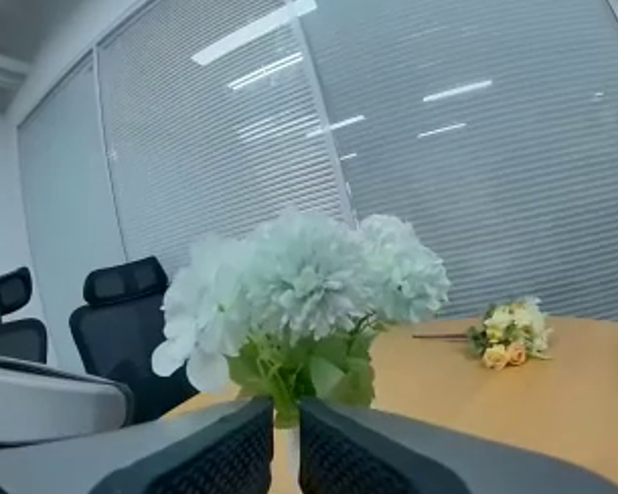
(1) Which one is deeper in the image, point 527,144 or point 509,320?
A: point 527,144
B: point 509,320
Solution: A: point 527,144
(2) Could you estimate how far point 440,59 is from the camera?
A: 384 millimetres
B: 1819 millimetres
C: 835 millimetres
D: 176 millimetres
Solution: C: 835 millimetres
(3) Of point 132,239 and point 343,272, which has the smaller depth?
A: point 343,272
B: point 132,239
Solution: A: point 343,272
